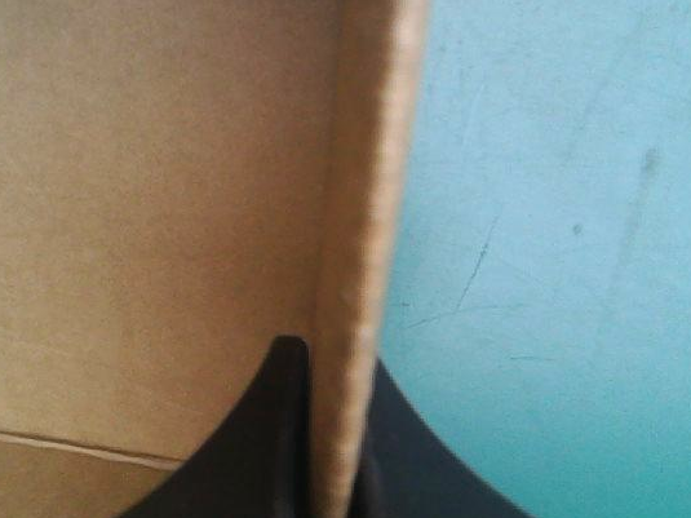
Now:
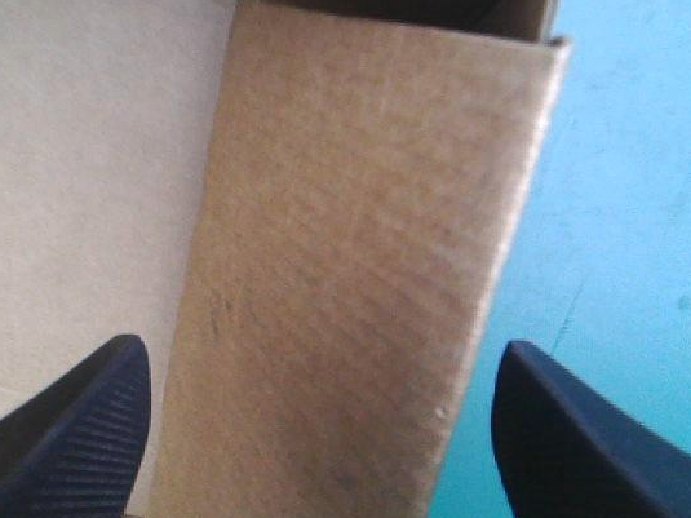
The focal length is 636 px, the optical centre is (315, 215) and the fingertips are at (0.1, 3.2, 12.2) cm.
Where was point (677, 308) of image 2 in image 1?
[572, 233]
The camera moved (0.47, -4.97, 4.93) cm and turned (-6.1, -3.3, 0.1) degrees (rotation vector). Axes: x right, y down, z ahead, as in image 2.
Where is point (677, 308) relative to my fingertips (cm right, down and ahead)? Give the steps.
Same point in image 1: (572, 233)
Lens distortion: small
Corrected for the turn = (572, 233) rotated by (6.1, 3.3, -0.1) degrees = (616, 164)
Shift in y = 164 - 308 = -144 px
Pixels from centre = 164 - 215 = -51 px
Depth = (focal length * move down - pixels from centre * move ahead) / shift = (636 * (-4.97) - (-51) * 4.93) / (-144) = (-3160.92 - (-251.43)) / (-144) = -2909.49 / (-144) = 20.2 cm
Right of the camera = (x - centre x) * depth / focal length = (677 - 315) * 20.2 / 636 = 11.5 cm
Down from the camera = (y - centre y) * depth / focal length = (308 - 215) * 20.2 / 636 = 3.0 cm
From the fingertips = (right, down, depth) - fingertips = (11.5, 3.0, 20.2) - (0.1, 3.2, 12.2) = (11.4, -0.2, 8.0) cm
Between the fingers? no
